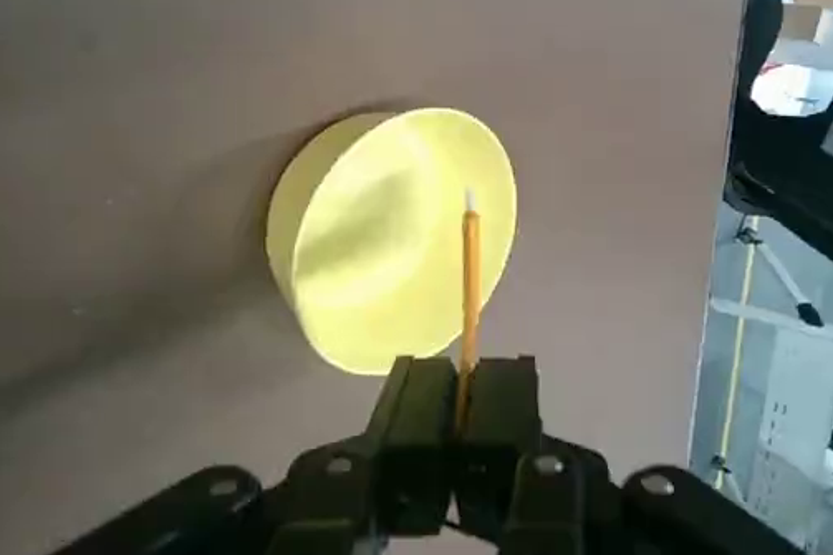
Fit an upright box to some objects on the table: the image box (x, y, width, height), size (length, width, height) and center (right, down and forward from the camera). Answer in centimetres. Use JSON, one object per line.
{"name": "yellow bowl", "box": [267, 108, 250, 266], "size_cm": [11.5, 11.2, 4.6], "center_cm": [-1.3, -2.2, 29.2]}

